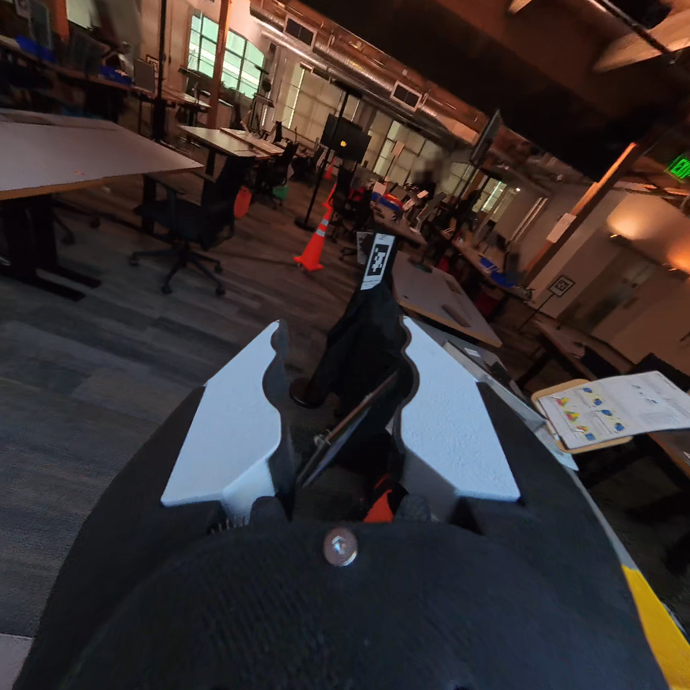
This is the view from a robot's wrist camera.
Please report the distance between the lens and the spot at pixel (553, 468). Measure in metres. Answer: Depth: 0.067 metres.
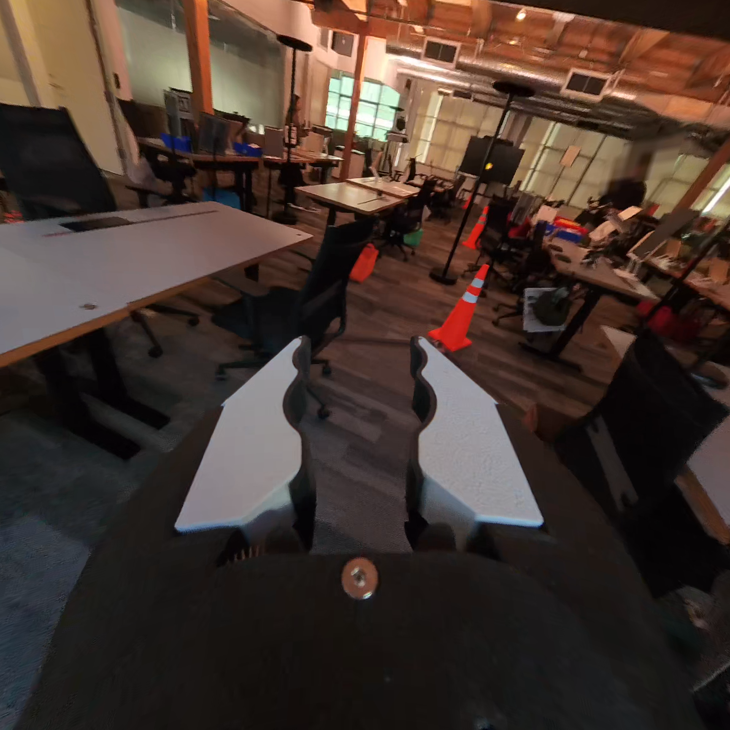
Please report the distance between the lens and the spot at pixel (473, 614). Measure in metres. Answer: Depth: 0.046 metres.
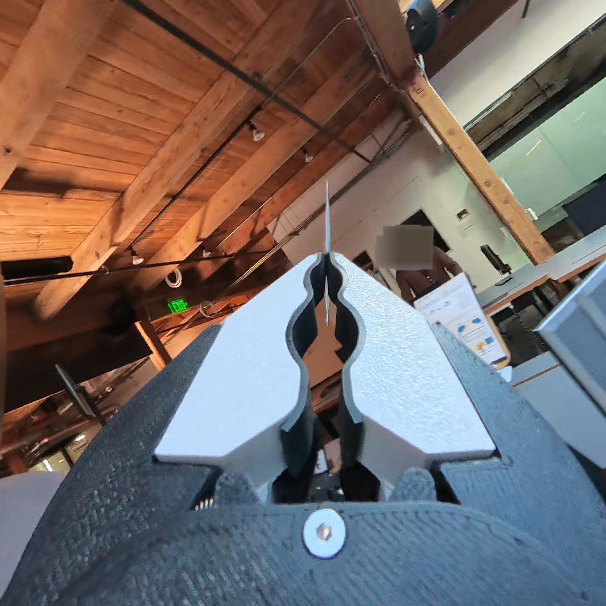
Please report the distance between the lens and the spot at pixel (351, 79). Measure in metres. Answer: Depth: 3.556 metres.
